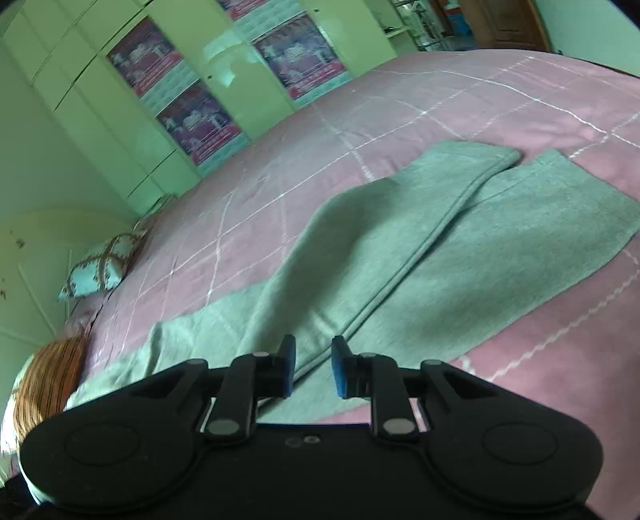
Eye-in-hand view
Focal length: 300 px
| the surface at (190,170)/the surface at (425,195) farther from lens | surface at (190,170) |
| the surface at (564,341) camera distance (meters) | 0.127 |
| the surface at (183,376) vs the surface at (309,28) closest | surface at (183,376) |
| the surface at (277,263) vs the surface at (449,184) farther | surface at (277,263) |
